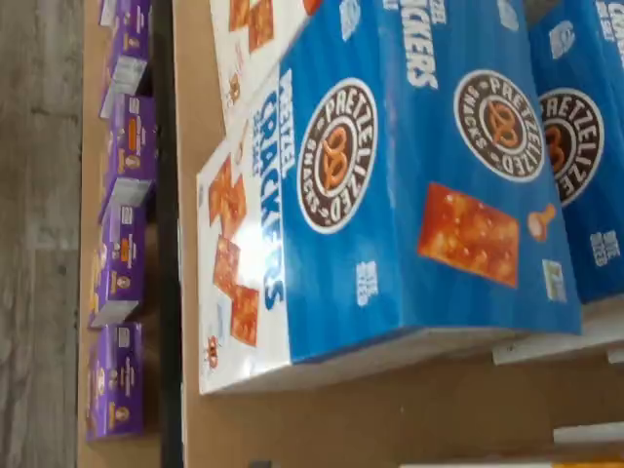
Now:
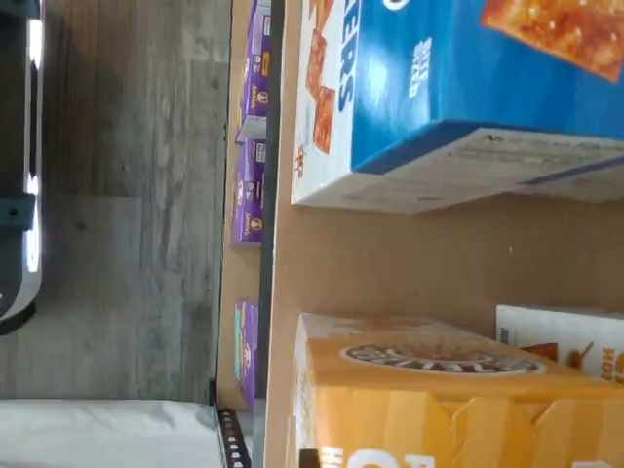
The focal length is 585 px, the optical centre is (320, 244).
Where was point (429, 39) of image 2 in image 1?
[372, 261]
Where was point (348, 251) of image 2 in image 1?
[260, 434]
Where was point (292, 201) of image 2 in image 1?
[202, 391]
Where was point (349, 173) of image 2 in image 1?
[287, 365]
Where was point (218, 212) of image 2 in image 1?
[69, 405]
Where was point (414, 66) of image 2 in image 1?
[360, 281]
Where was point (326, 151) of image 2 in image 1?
[251, 344]
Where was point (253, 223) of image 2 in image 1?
[119, 413]
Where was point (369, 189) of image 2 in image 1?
[294, 375]
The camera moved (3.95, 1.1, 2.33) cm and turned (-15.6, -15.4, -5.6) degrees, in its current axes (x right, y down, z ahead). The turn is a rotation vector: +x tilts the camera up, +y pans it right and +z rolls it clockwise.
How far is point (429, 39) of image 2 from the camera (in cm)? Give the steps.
In image 1: (372, 261)
Lens distortion: small
Corrected for the turn = (372, 261) rotated by (15.6, 15.4, 5.6) degrees = (550, 108)
Parallax in x = 550 - 429 = 121 px
Pixels from centre = 550 - 320 = 230 px
Depth = (focal length * move right - pixels from centre * move ahead) / parallax = (585 * 3.95 - 230 * 2.33) / 121 = (2310.75 - 535.9) / 121 = 1774.85 / 121 = 14.7 cm
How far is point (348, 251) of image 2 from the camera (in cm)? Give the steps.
In image 1: (260, 434)
Lens distortion: small
Corrected for the turn = (260, 434) rotated by (15.6, 15.4, 5.6) degrees = (408, 270)
Parallax in x = 408 - 348 = 60 px
Pixels from centre = 408 - 320 = 88 px
Depth = (focal length * move right - pixels from centre * move ahead) / parallax = (585 * 3.95 - 88 * 2.33) / 60 = (2310.75 - 205.04) / 60 = 2105.71 / 60 = 35.1 cm
